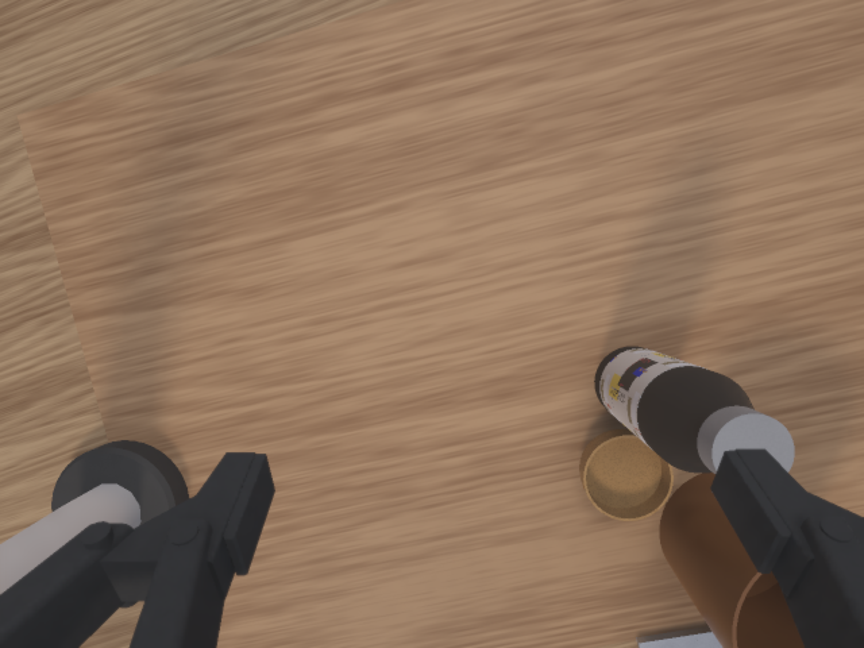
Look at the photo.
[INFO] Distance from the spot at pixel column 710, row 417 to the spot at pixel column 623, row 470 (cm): 15 cm
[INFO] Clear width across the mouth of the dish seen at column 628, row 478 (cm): 5 cm
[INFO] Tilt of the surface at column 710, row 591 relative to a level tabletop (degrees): 89°
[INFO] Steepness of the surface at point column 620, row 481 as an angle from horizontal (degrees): 0°
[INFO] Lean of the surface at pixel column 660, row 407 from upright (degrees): 21°
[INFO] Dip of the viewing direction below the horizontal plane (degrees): 84°
